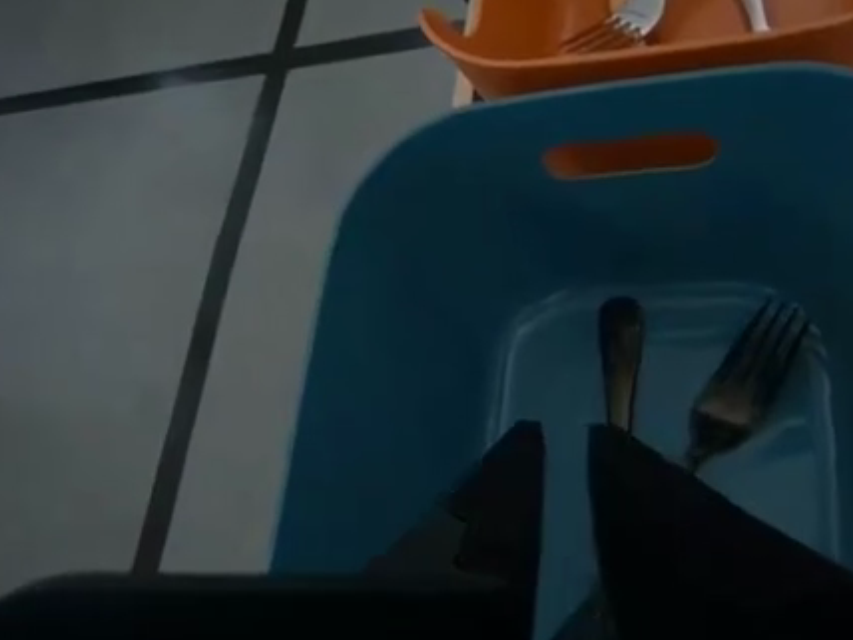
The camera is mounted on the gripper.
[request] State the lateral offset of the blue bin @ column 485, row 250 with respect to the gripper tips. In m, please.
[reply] 0.025m left.
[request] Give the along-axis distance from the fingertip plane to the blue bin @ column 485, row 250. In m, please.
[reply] 0.176m.
